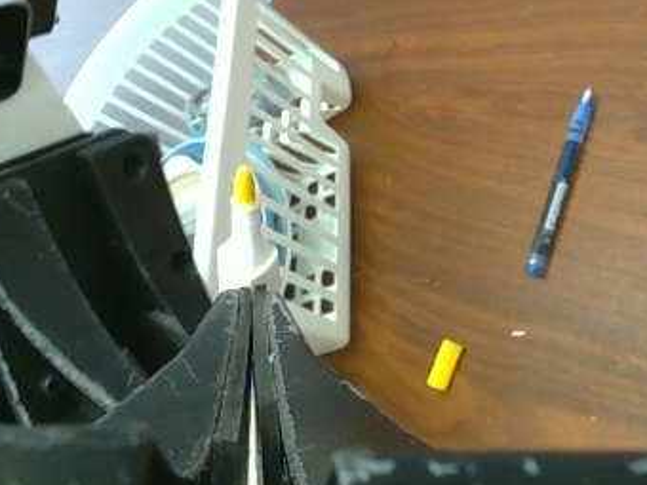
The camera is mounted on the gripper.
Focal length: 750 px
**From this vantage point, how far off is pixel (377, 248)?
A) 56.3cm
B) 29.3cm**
A)

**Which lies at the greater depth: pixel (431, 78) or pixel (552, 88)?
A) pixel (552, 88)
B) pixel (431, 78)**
B)

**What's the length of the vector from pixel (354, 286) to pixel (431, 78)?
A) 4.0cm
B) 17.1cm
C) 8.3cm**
B)

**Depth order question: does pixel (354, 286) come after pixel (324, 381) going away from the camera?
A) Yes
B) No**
A)

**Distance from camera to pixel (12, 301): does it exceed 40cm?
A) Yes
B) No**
B)

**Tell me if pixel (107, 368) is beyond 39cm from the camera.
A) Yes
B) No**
B)

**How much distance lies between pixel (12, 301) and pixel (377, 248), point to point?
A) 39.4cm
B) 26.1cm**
A)

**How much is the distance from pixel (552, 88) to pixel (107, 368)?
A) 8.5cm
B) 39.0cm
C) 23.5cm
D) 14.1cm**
B)

